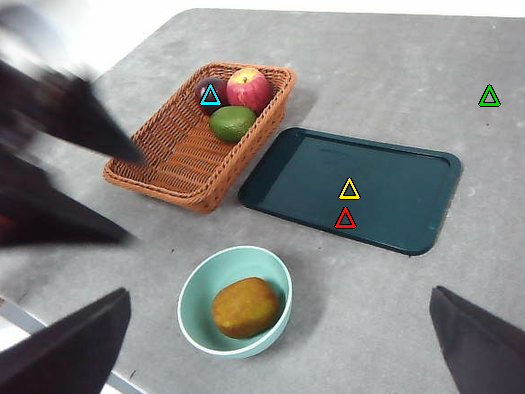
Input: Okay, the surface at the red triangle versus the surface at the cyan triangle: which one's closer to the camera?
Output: surface at the red triangle
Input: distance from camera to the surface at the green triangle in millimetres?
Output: 583
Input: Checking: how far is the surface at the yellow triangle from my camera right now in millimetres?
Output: 533
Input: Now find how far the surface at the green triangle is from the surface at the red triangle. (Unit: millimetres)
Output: 298
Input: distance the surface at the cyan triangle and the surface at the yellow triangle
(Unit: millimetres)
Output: 275
